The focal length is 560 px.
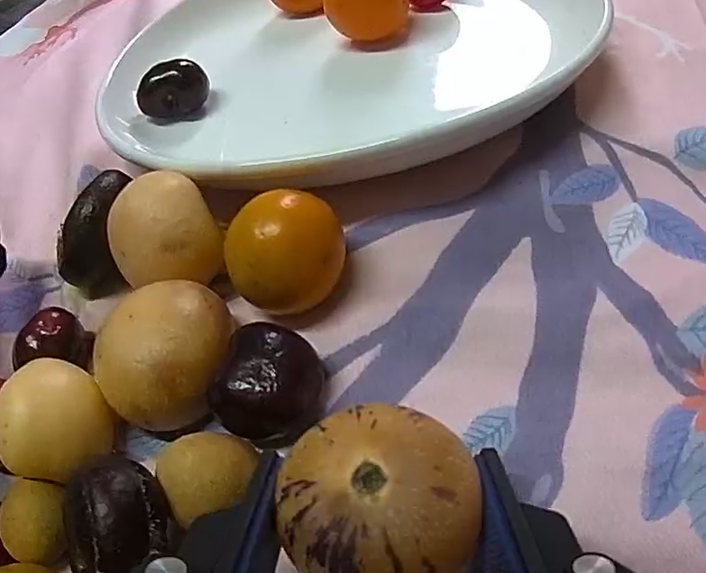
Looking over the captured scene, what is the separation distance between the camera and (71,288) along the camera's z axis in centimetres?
20.9

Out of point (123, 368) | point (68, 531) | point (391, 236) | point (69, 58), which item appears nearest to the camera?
point (68, 531)

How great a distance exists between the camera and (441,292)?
0.544ft

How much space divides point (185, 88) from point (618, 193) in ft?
0.64

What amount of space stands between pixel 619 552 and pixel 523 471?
0.106 feet

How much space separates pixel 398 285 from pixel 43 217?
193 mm

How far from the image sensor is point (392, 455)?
0.10m

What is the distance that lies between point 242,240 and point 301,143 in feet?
0.26

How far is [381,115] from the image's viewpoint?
22.5 centimetres

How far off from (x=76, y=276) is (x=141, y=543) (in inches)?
4.53

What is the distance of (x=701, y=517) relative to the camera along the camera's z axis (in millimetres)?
105

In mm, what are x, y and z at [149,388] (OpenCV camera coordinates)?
(-55, 27, 141)

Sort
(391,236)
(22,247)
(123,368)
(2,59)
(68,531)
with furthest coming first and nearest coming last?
1. (2,59)
2. (22,247)
3. (391,236)
4. (123,368)
5. (68,531)

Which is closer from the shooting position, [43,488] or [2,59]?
[43,488]

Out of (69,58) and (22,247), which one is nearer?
(22,247)

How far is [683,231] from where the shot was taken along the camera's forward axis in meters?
0.16

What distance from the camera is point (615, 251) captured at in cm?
16.0

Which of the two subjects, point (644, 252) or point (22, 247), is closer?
point (644, 252)

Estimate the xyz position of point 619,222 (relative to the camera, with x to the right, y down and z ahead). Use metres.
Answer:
(0.087, -0.022, 0.167)

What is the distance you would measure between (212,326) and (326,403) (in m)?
0.04

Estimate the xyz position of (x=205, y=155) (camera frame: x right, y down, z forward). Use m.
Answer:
(-0.065, -0.058, 0.235)

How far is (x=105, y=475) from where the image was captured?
0.385ft

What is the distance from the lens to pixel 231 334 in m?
0.15
